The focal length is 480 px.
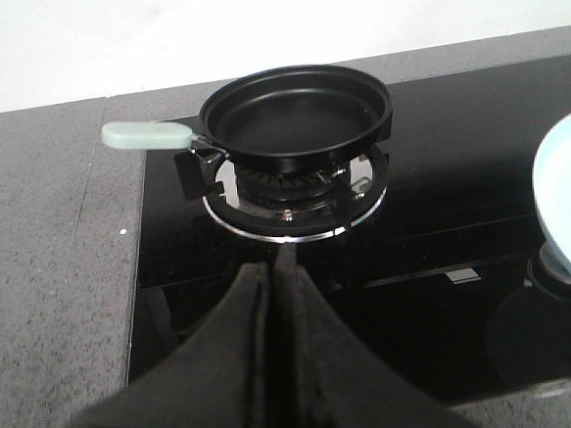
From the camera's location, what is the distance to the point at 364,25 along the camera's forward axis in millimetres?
665

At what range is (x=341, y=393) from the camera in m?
0.066

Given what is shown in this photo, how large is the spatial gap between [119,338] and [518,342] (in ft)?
0.885

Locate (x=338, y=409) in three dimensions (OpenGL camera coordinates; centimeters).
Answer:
(0.7, -2.4, -6.2)

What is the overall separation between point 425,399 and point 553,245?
26.8cm

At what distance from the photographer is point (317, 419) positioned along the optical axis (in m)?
0.065

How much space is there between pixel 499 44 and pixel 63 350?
66.9 centimetres

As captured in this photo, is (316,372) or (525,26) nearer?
(316,372)

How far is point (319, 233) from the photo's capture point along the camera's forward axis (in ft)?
1.305

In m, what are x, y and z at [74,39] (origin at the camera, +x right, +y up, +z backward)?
(-0.268, 0.222, -0.600)

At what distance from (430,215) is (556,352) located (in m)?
0.142

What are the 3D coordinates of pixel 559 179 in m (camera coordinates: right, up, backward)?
(0.178, 0.023, -0.317)

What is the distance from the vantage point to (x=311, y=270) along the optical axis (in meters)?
0.379

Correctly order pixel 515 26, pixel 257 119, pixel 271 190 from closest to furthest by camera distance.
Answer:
pixel 271 190, pixel 257 119, pixel 515 26

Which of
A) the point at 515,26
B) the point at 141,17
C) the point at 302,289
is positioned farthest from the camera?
the point at 515,26

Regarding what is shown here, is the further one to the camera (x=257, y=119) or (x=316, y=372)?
(x=257, y=119)

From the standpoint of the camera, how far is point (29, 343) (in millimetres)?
352

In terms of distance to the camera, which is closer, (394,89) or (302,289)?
(302,289)

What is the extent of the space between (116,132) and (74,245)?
14.6 centimetres

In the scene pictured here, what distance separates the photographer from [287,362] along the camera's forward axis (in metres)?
0.090

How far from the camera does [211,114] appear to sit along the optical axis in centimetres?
42.7

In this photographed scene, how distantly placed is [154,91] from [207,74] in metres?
0.077

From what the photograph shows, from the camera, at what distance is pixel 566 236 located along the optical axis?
0.294 metres
